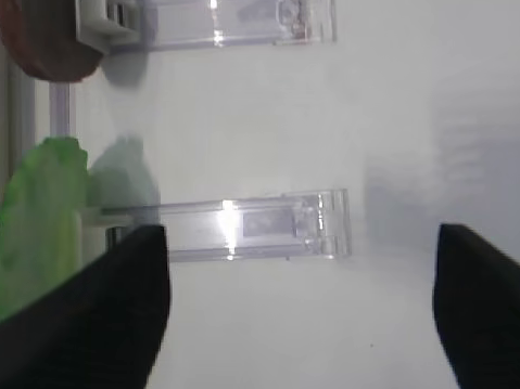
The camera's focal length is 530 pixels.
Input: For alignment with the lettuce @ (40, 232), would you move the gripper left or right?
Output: left
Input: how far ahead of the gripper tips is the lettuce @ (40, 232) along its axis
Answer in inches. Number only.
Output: 4.4
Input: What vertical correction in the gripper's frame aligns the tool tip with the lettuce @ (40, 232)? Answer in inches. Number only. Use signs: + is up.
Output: -2.3
